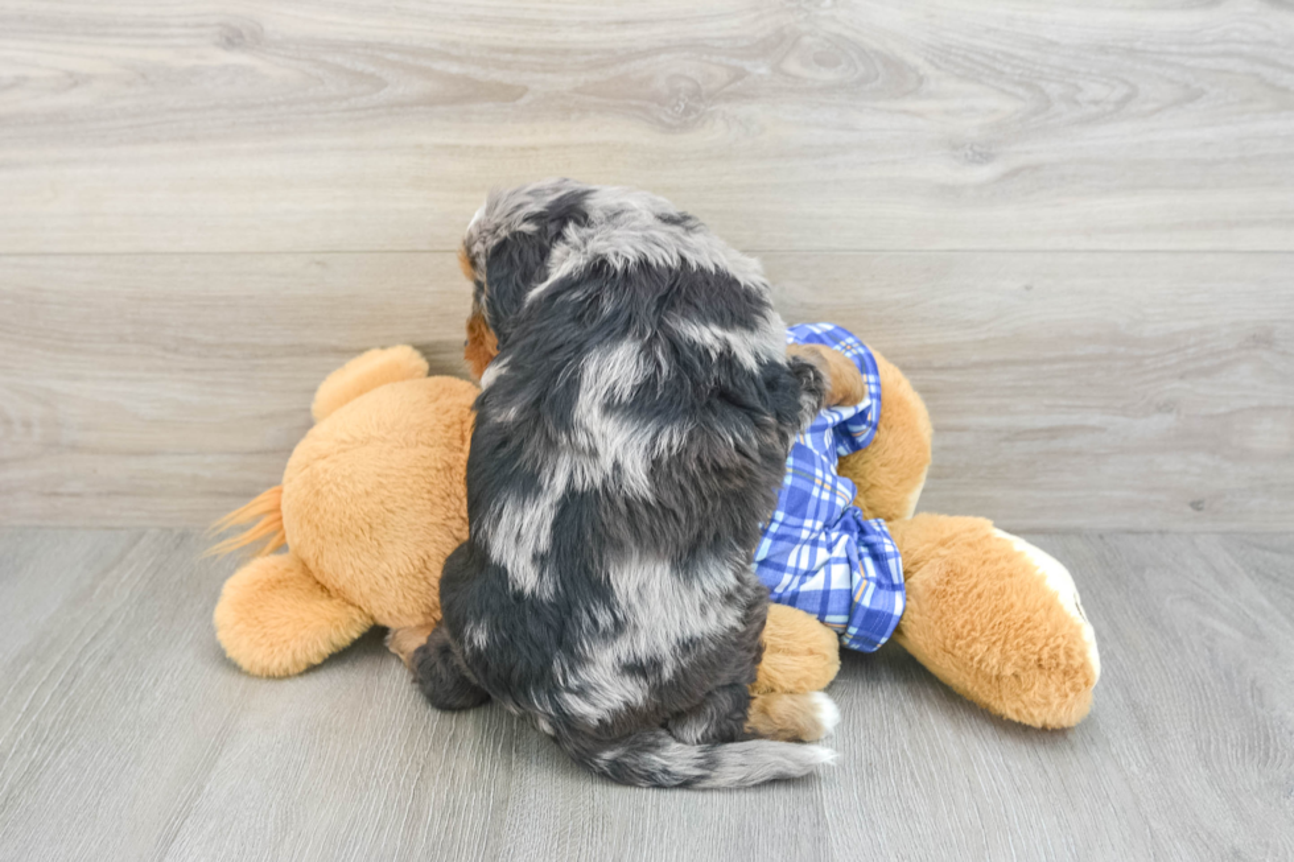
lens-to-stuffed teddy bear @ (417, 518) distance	57.2 centimeters
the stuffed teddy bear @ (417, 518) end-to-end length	43.0 centimeters
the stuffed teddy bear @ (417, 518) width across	17.9 centimeters
